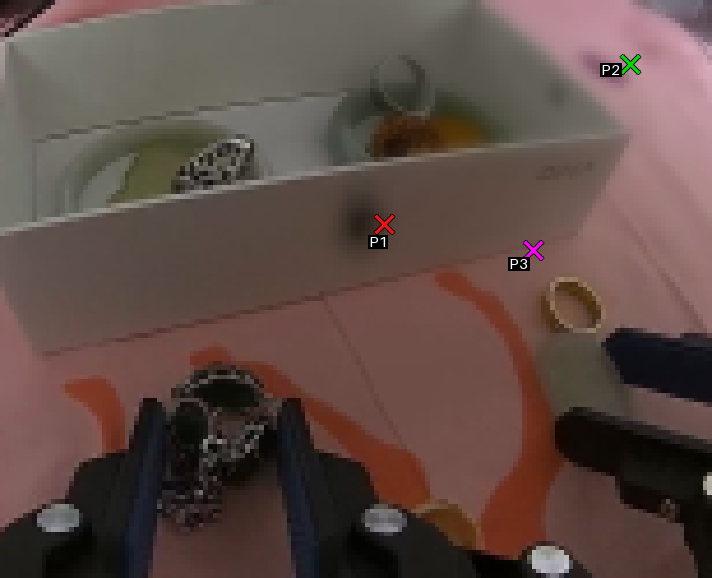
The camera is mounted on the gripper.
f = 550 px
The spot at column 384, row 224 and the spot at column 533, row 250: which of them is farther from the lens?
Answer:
the spot at column 533, row 250
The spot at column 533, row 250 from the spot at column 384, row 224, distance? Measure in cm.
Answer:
6.9 centimetres
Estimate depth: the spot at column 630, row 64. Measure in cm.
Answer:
30.7 centimetres
